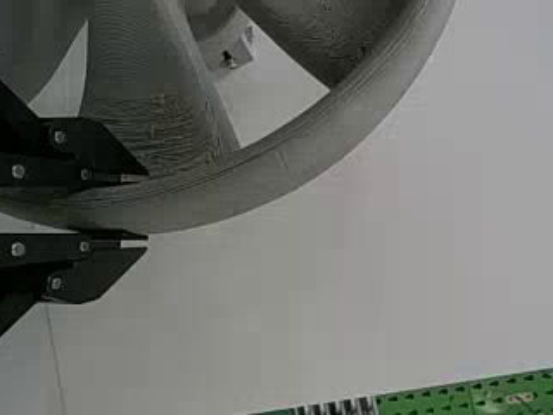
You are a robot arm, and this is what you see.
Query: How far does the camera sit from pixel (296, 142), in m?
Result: Looks like 0.115 m.
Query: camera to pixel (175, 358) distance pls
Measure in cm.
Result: I'd estimate 30.5 cm.
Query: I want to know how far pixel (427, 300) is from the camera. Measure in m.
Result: It's 0.273 m away.
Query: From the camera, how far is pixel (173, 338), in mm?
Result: The camera is 306 mm from pixel (173, 338).
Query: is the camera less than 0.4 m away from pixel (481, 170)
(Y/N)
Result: Y
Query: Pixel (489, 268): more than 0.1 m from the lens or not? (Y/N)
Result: Y
